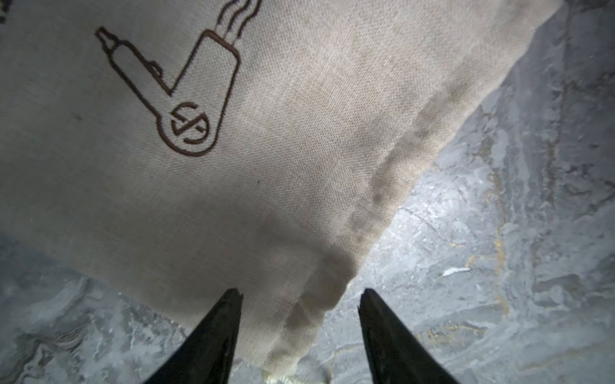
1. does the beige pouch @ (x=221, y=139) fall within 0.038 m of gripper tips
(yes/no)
no
